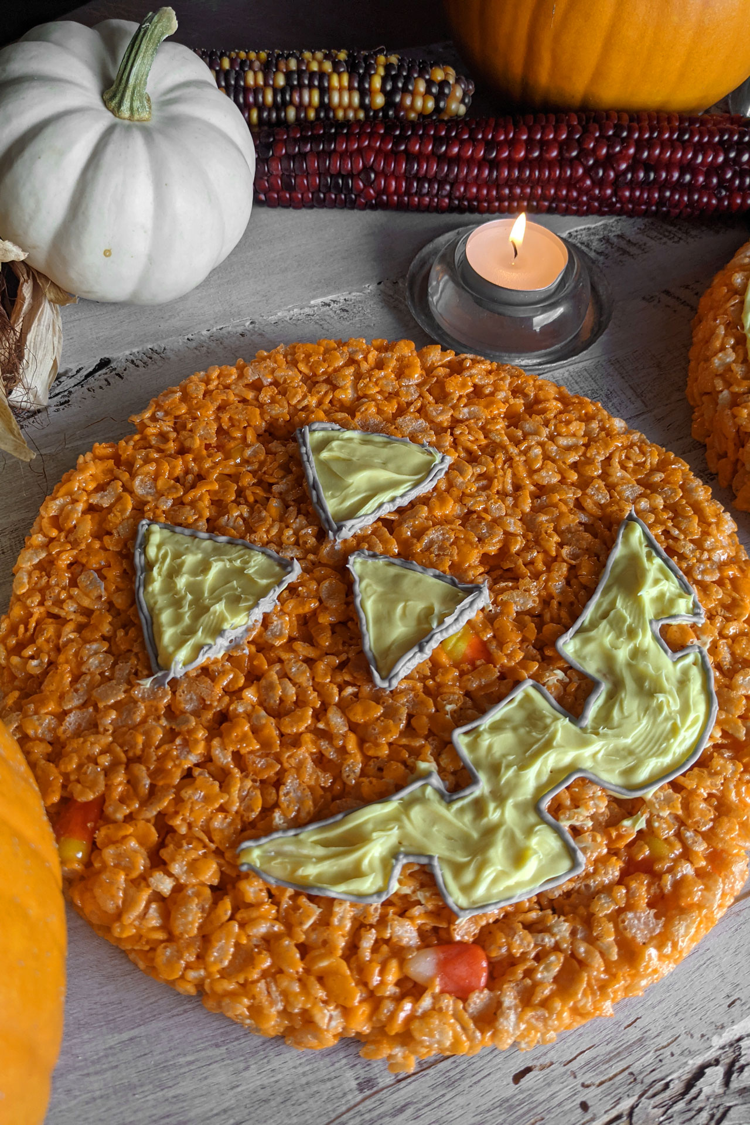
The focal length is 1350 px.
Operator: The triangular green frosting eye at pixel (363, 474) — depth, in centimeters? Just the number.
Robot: 41.2
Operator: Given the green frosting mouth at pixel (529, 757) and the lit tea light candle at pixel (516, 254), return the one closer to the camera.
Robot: green frosting mouth
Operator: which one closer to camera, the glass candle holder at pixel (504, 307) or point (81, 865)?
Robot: point (81, 865)
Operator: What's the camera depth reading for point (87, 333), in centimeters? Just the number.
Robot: 49.5
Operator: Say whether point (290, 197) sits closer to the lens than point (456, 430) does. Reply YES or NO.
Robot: NO.
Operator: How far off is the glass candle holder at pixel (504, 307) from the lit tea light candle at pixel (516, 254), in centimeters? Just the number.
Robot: 2.1
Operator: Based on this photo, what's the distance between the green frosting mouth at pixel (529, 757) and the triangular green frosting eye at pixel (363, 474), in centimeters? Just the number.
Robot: 10.2
